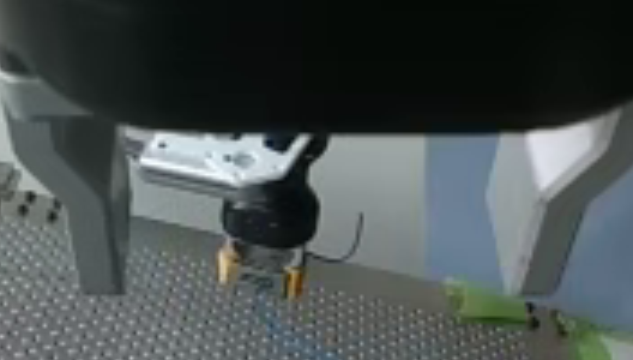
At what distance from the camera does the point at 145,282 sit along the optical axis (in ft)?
3.334

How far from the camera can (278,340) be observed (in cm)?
98.4

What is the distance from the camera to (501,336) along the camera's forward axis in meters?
1.080

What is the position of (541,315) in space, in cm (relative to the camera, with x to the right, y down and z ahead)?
(22.8, 13.8, 113.2)

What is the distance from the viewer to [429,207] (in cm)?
117.8

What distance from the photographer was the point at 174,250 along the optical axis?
1.077 m

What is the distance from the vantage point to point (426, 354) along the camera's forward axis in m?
1.022

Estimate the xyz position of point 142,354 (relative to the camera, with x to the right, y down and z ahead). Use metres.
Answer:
(-0.148, 0.148, 0.913)

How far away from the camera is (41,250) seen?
1019 millimetres

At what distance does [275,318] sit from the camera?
3.330 feet

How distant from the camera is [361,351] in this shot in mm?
1000

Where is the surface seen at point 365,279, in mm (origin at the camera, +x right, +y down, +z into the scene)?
(49, 101, 1119)
